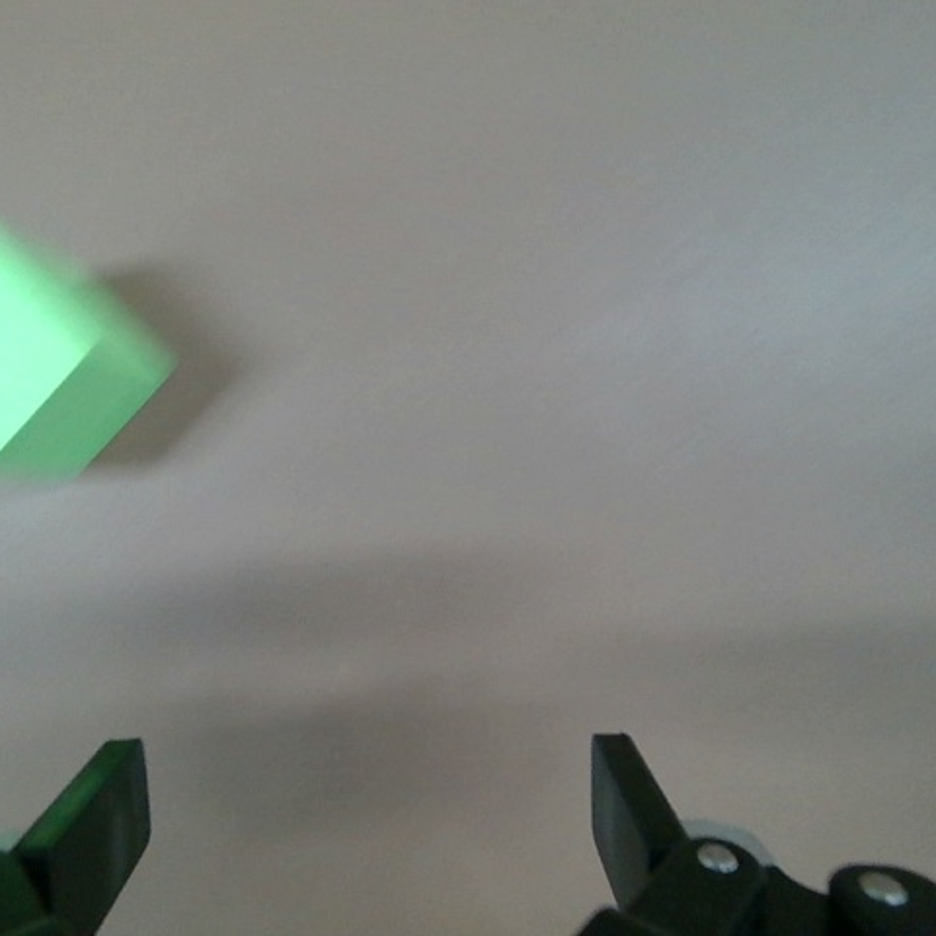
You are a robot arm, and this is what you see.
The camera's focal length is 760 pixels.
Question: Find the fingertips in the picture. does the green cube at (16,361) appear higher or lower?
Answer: higher

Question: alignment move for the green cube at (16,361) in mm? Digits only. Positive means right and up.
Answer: (-122, 86)

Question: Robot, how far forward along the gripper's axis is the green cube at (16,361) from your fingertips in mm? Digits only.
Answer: 96

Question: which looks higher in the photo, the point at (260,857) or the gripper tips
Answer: the gripper tips

